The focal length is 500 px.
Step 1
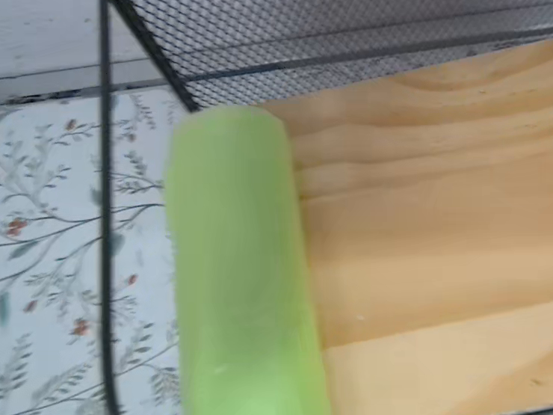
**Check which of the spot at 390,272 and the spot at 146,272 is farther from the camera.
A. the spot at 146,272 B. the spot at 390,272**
A.

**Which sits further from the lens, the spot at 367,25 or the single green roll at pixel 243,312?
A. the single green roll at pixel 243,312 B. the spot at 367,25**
B.

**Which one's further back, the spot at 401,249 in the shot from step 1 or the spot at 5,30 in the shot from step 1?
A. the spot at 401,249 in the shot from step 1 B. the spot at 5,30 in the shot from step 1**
B.

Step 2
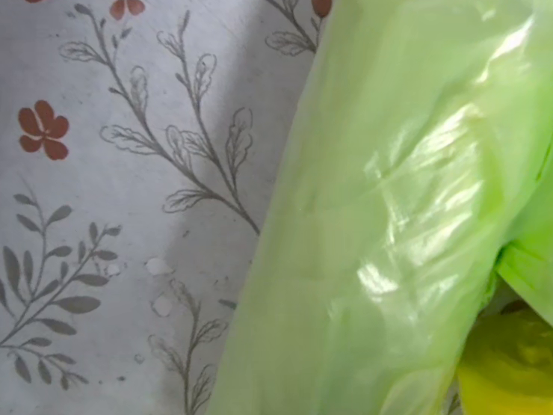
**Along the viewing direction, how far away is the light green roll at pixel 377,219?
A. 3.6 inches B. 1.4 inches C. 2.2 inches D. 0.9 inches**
A.

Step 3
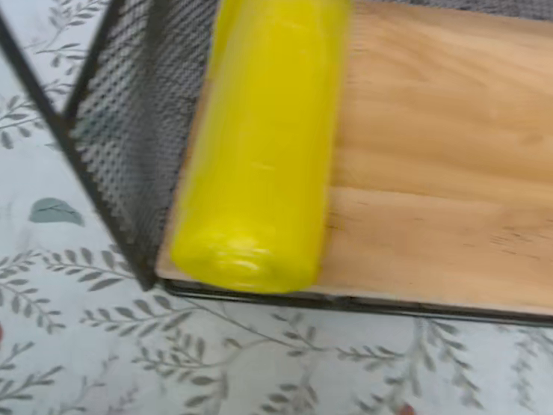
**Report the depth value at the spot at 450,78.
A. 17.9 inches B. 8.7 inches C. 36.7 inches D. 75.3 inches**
B.

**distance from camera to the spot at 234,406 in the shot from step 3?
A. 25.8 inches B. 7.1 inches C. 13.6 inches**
B.

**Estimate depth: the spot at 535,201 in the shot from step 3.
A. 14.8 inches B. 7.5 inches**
B.

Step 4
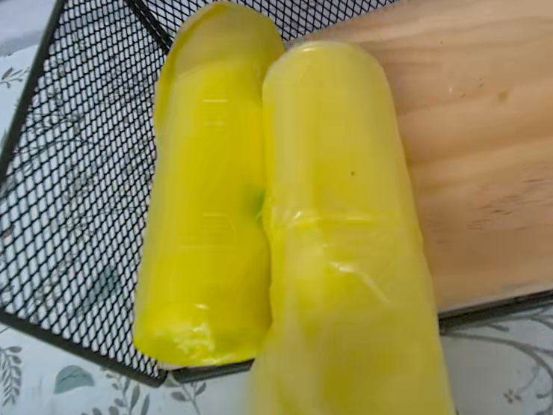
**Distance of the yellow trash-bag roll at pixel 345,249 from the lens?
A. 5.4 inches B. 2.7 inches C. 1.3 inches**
A.

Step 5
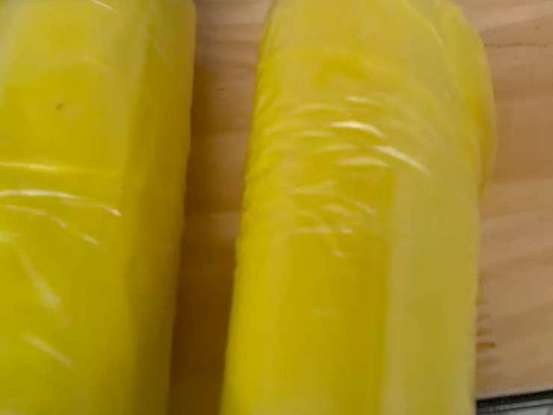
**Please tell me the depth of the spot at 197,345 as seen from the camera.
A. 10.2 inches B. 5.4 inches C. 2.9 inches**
B.

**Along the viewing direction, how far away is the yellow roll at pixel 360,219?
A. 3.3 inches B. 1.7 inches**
A.

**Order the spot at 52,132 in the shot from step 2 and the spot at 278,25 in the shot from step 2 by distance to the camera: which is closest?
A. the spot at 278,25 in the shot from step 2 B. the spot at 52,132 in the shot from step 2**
A.

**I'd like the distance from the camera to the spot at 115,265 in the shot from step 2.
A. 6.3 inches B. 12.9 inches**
A.

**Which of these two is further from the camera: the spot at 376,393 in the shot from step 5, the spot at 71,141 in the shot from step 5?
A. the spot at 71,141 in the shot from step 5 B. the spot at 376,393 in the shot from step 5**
A.

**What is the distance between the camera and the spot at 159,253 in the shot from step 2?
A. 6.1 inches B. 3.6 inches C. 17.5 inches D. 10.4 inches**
A.

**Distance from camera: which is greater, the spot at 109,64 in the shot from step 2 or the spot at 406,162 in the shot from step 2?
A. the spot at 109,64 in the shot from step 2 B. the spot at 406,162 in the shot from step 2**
A.

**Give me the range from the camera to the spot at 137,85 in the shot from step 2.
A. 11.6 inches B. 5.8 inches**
B.

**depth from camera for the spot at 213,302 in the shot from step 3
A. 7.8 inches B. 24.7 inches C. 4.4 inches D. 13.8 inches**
A.

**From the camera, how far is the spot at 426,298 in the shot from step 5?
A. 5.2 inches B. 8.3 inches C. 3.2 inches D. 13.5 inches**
C.

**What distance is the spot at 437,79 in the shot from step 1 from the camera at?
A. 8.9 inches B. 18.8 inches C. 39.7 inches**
A.

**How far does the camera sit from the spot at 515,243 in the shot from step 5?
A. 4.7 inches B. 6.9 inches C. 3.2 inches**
A.

